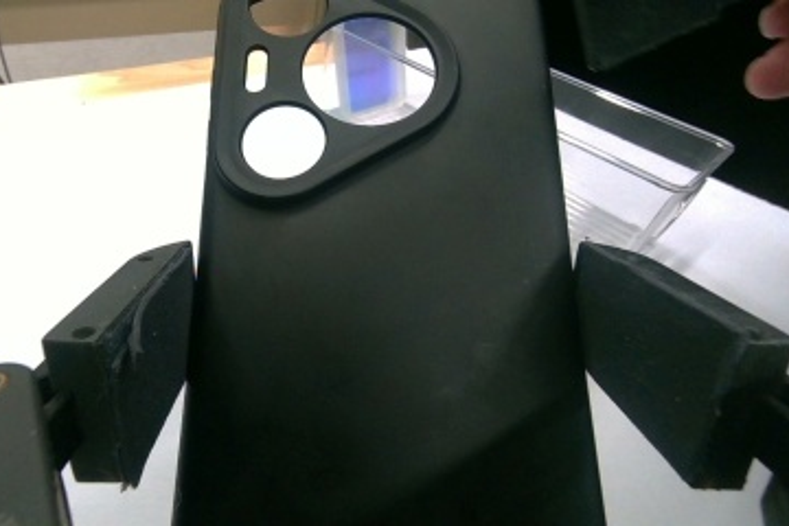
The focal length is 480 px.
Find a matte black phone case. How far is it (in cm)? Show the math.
Location: (386, 402)
Edges: (200, 263), (568, 263)
Size in the image = 568 − 200 = 368 px
Physical size ≈ 7.4 cm
Distance = focal length × physical size / size in the image = 480 × 7.4 / 368 = 9.7 cm
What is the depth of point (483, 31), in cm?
10.5
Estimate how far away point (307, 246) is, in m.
0.095
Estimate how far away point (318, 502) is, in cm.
8.6
